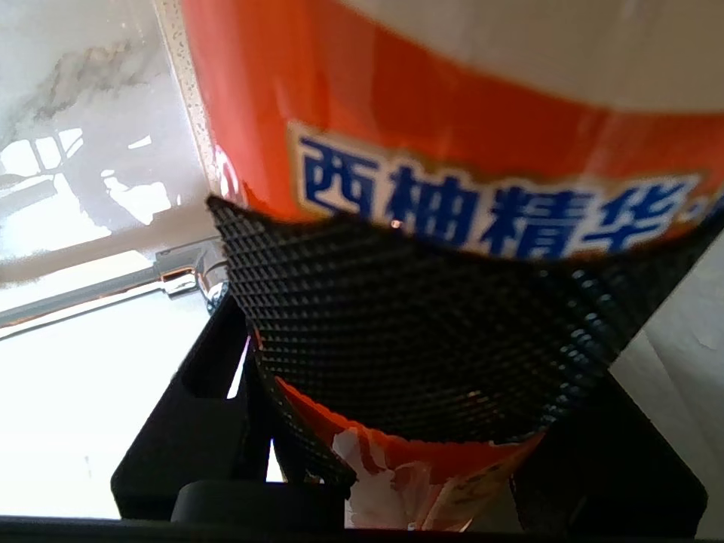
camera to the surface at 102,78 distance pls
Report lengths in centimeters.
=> Approx. 39.7 cm
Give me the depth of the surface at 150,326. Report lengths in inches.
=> Approx. 20.1 in
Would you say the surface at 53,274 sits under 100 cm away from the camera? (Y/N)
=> Y
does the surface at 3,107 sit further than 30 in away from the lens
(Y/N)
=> N
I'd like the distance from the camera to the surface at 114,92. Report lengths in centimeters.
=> Approx. 40.5 cm
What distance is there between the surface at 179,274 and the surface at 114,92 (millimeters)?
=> Approx. 163 mm
